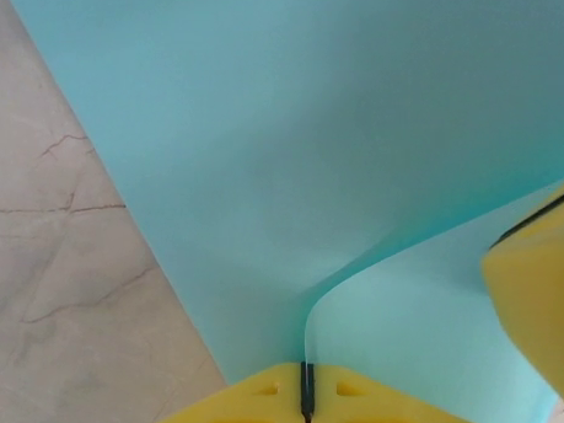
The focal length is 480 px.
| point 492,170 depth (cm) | 9 |
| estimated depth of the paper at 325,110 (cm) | 9 |
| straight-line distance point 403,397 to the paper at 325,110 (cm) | 5 |
